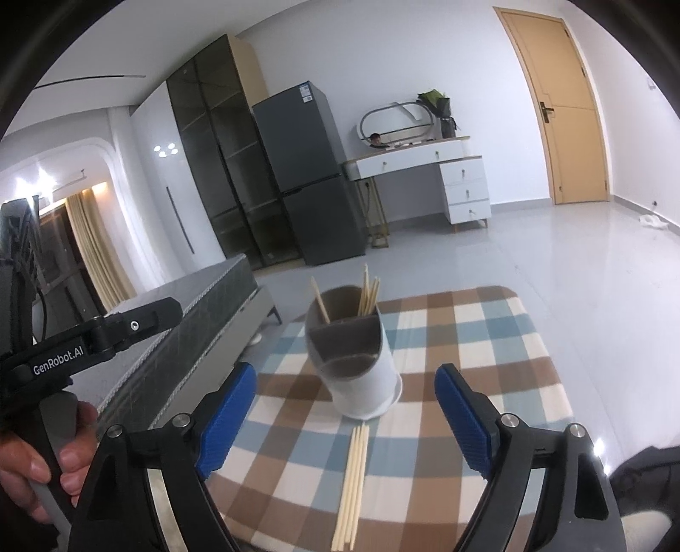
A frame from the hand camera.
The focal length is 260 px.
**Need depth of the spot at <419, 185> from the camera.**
~82.3 in

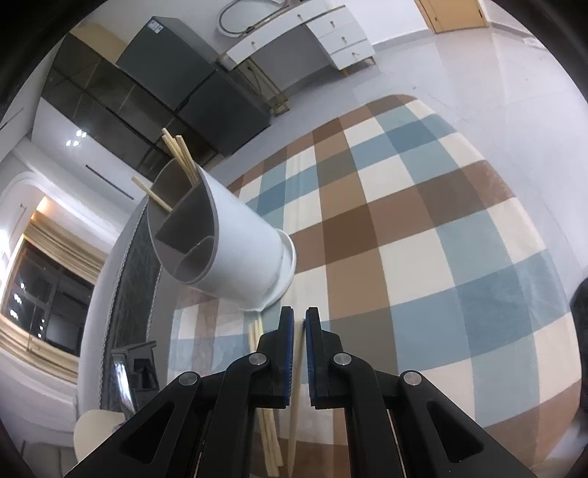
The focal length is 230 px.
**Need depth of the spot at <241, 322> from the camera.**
~11.1 in

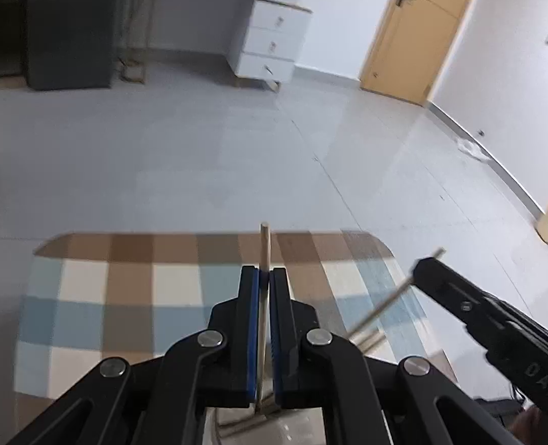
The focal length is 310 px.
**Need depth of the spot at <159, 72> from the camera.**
~63.0 in

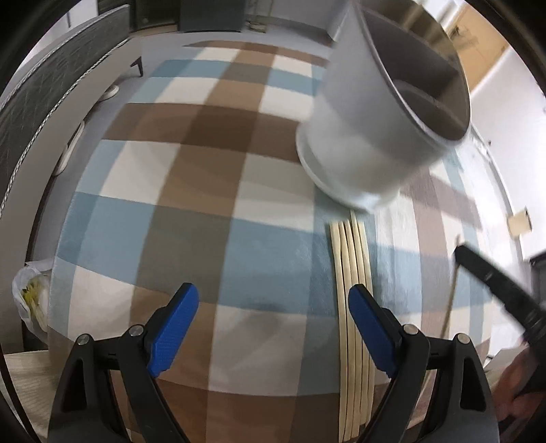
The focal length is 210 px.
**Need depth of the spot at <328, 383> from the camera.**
~4.8 in

